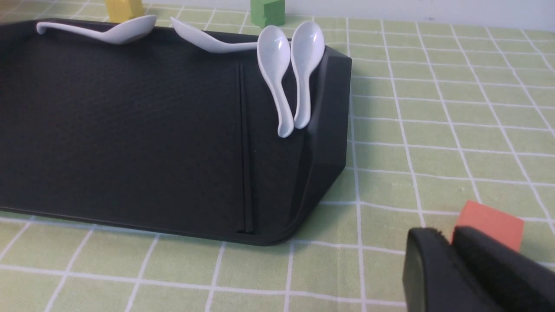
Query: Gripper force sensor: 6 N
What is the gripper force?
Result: 6 N
Query: which of the spot at [69, 17] and the white spoons at [277, 86] does the camera see from farther away
Tell me briefly.
Result: the spot at [69, 17]
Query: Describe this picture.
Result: White spoons lie on a black tray on a green surface with a pale grid, with red, yellow and green blocks nearby and a dark gripper at the lower right.
Query: How much deeper does the spot at [44, 150] sit in the image than the spot at [224, 256], in centimeters? Tell me briefly.
Result: Close to 7.2 cm.
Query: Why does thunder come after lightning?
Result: Light travels much faster than sound.
Query: Which of the black tray at [129, 129] and the spot at [228, 57] is the camera farther from? Answer in a sentence.
Result: It would be the spot at [228, 57].
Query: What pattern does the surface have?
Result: A grid of pale lines
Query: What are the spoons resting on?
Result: A black tray
